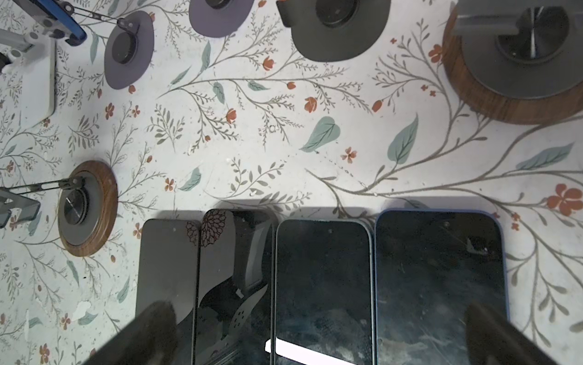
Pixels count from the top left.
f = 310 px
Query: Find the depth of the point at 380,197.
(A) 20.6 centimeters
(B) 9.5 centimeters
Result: (A)
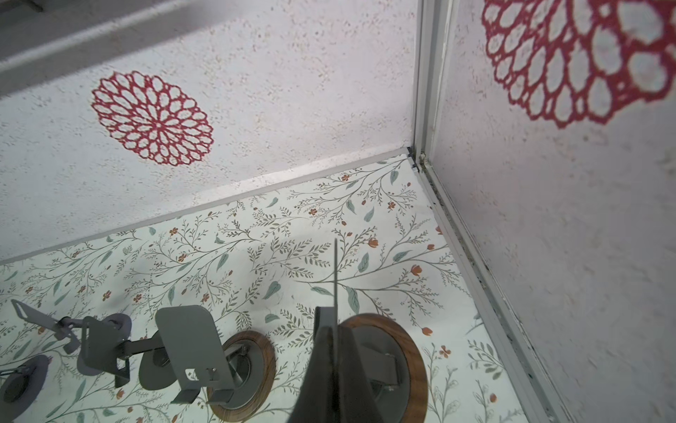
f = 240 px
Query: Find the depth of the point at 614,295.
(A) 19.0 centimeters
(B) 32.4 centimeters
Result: (A)
